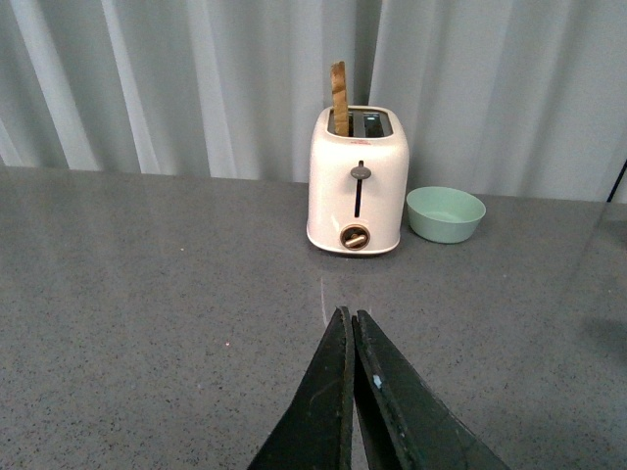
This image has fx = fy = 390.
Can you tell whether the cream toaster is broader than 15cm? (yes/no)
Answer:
no
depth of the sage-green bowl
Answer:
about 56.2cm
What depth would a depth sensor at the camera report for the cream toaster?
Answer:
about 45.8cm
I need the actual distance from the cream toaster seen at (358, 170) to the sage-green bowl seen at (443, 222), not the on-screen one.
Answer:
about 17.9cm
